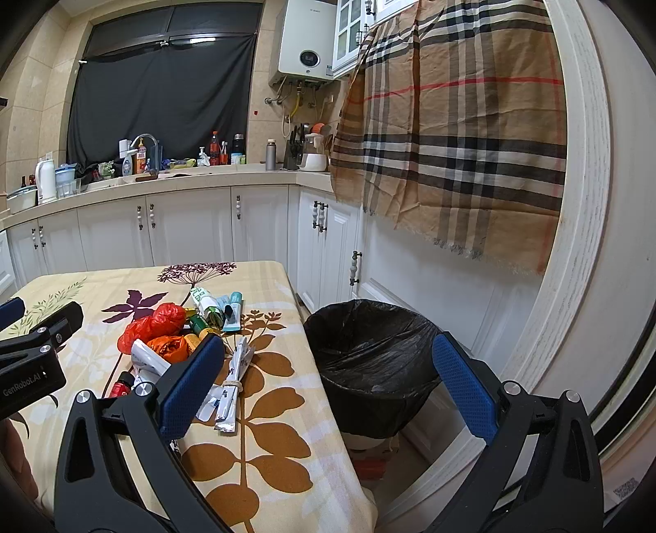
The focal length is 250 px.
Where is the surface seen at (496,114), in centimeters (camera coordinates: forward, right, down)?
(28.1, 26.4, -23.7)

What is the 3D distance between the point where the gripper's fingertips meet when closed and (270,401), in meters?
0.14

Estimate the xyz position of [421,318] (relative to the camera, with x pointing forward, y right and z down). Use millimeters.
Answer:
(498, 193, 114)

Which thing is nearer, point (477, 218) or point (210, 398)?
point (210, 398)

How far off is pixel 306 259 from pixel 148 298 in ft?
3.11

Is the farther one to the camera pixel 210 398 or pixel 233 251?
pixel 233 251

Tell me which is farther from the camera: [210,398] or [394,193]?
[394,193]

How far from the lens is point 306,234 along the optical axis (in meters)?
1.23

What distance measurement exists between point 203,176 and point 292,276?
28.97 inches

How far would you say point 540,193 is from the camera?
0.850 ft

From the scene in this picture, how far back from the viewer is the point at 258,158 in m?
1.60

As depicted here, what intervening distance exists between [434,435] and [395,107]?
33.27 inches

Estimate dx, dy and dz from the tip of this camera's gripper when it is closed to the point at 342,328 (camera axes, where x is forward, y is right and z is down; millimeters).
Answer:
(408, 27, 102)

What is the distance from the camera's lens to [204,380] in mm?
87

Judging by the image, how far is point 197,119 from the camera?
136.6cm

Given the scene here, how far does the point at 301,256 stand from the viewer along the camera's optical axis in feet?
4.38

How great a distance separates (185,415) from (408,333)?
0.48 metres

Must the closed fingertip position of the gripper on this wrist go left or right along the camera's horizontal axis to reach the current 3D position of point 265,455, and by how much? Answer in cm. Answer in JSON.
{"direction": "left", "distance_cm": 5.3}

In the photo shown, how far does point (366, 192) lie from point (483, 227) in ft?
1.13

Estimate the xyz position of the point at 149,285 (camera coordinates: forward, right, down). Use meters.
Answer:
(0.394, -0.346, 0.042)

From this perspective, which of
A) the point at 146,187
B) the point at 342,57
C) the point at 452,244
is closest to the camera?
the point at 452,244

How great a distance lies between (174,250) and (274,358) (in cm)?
110.3

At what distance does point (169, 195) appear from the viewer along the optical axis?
987 mm

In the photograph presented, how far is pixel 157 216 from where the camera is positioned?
39.13 inches

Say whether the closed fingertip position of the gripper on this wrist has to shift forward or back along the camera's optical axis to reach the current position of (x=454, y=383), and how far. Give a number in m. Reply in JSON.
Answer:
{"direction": "back", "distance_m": 0.042}

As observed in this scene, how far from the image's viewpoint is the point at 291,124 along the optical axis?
5.184ft

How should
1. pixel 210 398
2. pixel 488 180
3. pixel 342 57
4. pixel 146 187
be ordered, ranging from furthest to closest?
pixel 342 57
pixel 146 187
pixel 488 180
pixel 210 398
